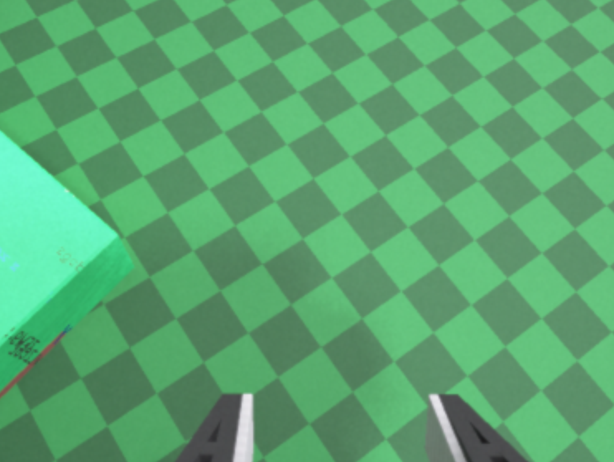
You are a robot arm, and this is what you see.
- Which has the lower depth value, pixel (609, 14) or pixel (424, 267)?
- pixel (424, 267)
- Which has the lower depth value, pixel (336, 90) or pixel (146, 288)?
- pixel (146, 288)
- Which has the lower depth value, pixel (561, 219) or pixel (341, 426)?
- pixel (341, 426)
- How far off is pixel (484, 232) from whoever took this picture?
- roughly 7.2 in
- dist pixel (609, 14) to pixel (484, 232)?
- roughly 4.3 in
